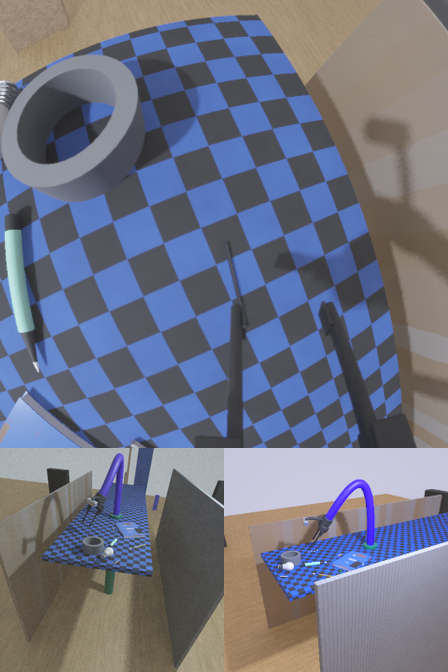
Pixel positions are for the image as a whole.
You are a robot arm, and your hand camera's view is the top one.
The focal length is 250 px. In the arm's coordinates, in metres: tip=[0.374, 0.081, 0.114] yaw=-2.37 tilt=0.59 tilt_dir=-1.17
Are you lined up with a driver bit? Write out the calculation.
Driver bit: at (233, 275)
Where the gripper would land: (255, 294)
Gap right in the image: about -0.019 m
Gap up in the image: about 0.017 m
Image right, in the arm's axes = (cos(yaw), sin(yaw)) = (cos(-2.37), sin(-2.37)) = (-0.717, -0.697)
Image up, in the arm's axes = (-sin(yaw), cos(yaw)) = (0.697, -0.717)
Move = gap right * image right + gap up * image up = -0.019 * (-0.717, -0.697) + 0.017 * (0.697, -0.717) = (0.025, 0.001) m
New position = tip + move = (0.374, 0.081) + (0.025, 0.001) = (0.399, 0.082) m
Length of the move = sqrt(0.025^2 + 0.001^2) = 0.025 m
Lined up (within 0.02 m)? 0.025 >= 0.02, so no
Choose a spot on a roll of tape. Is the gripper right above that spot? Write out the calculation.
Roll of tape: at (56, 102)
Where the gripper would land: (255, 294)
Gap right in the image: about -0.168 m
Gap up in the image: about 0.154 m
Image right, in the arm's axes = (cos(yaw), sin(yaw)) = (cos(-2.37), sin(-2.37)) = (-0.717, -0.697)
Image up, in the arm's axes = (-sin(yaw), cos(yaw)) = (0.697, -0.717)
Move = gap right * image right + gap up * image up = -0.168 * (-0.717, -0.697) + 0.154 * (0.697, -0.717) = (0.228, 0.007) m
New position = tip + move = (0.374, 0.081) + (0.228, 0.007) = (0.602, 0.088) m
Length of the move = sqrt(0.228^2 + 0.007^2) = 0.228 m
Lined up (within 0.02 m)? 0.228 >= 0.02, so no
